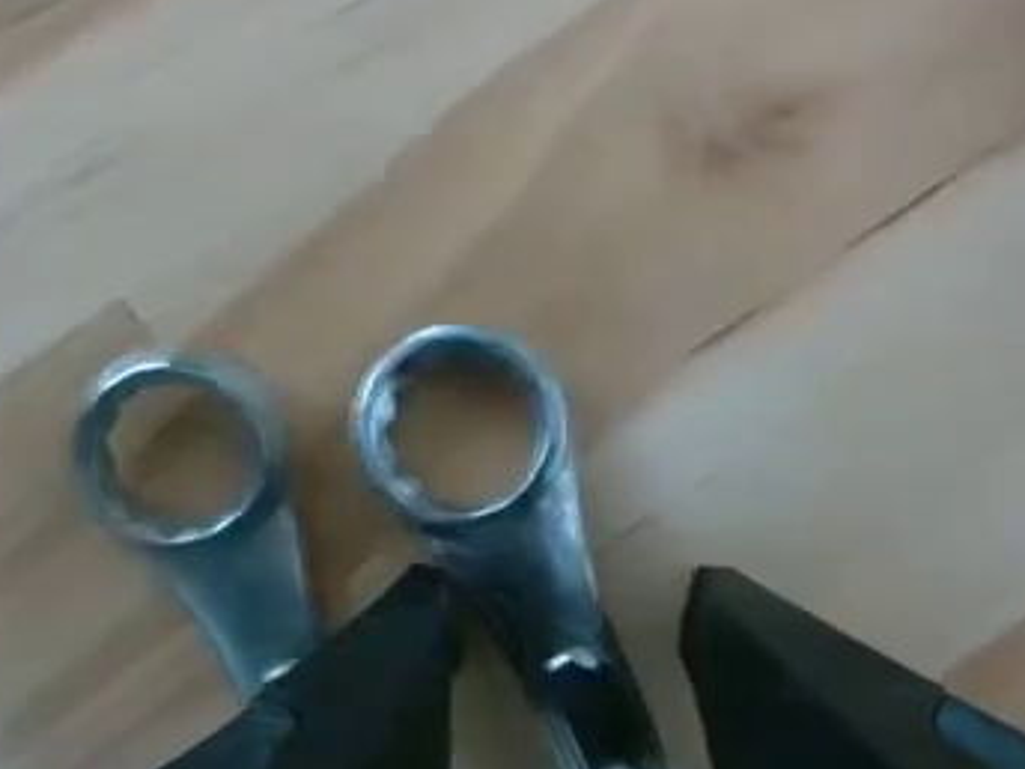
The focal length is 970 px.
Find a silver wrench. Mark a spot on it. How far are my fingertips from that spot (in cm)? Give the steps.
Where the fingertips would meet: pixel (578, 610), depth ≈ 11.0 cm
Silver wrench: pixel (224, 555), depth ≈ 10.4 cm
Forward = object depth - fingertip depth = 10.4 - 11.0 = -0.6 cm
Right of the fingertips ≈ -3.9 cm
Down from the fingertips ≈ -0.7 cm
Total distance = sqrt(forward^2 + right^2 + down^2) = sqrt((-0.6)^2 + (-3.9)^2 + (-0.7)^2) = 4.0 cm
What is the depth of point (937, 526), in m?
0.11
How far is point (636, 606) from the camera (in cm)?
10.8
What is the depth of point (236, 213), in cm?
10.7
